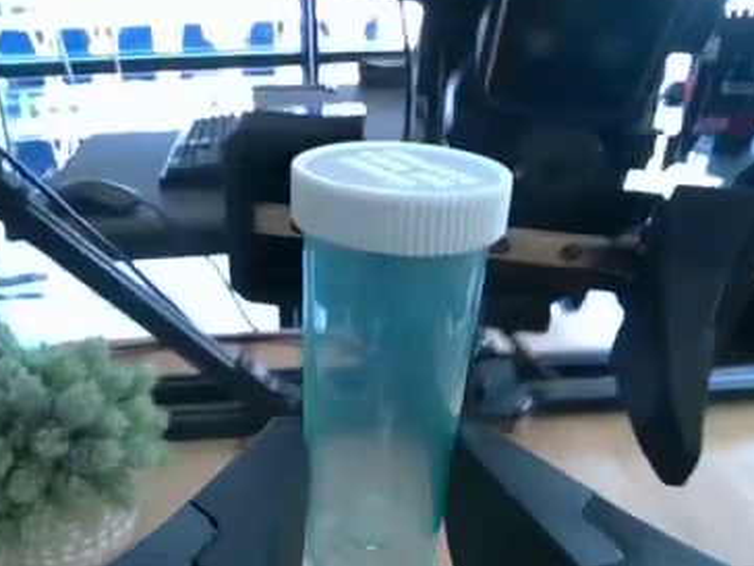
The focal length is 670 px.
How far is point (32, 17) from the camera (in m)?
3.08
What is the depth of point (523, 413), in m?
0.52
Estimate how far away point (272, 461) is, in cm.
8.6
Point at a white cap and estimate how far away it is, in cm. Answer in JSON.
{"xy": [390, 197], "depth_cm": 7.3}
